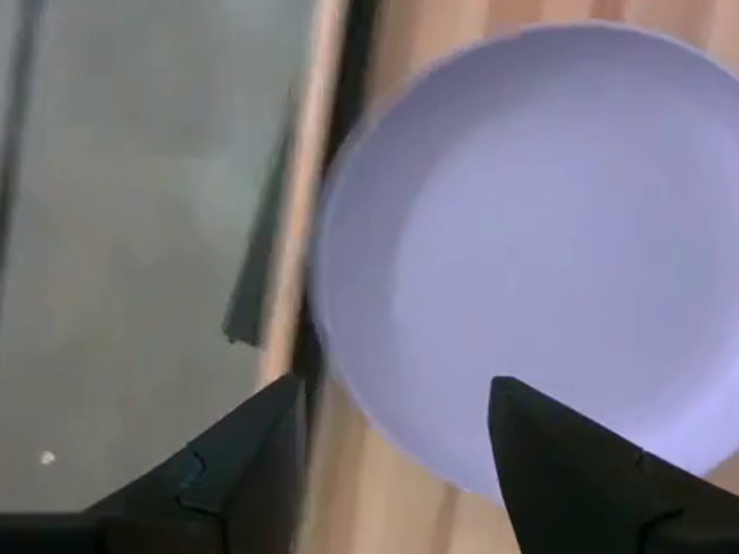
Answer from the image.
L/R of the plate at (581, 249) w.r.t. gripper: Right.
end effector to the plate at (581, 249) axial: 21.7 centimetres.
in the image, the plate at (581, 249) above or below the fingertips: Above.
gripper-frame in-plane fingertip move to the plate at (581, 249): Right 11.6 centimetres and down 2.4 centimetres.
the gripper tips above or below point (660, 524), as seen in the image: Above.
